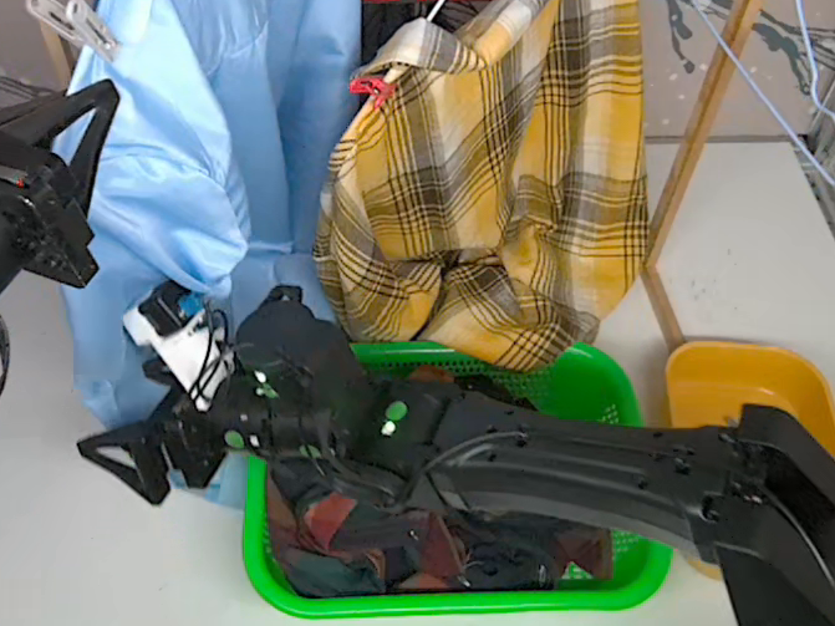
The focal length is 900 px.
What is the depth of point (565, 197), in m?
1.031
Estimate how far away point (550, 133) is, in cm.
98.0
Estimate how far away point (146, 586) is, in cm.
86.4
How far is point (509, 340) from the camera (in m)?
0.903
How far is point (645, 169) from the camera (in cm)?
99.4
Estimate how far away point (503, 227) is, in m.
1.005
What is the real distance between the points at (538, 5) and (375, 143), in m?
0.173
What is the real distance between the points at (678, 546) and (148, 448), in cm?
35.3
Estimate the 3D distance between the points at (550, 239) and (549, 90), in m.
0.181
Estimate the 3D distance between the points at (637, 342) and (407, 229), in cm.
32.2
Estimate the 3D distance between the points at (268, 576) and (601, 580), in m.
0.321
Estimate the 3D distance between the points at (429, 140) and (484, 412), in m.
0.290
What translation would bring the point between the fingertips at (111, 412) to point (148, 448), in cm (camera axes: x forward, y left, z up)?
-8.9, -5.0, -0.7
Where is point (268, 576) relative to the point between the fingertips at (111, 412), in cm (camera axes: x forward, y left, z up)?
5.8, -12.1, -15.5
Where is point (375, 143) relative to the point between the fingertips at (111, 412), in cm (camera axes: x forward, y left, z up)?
0.0, -21.3, 21.7
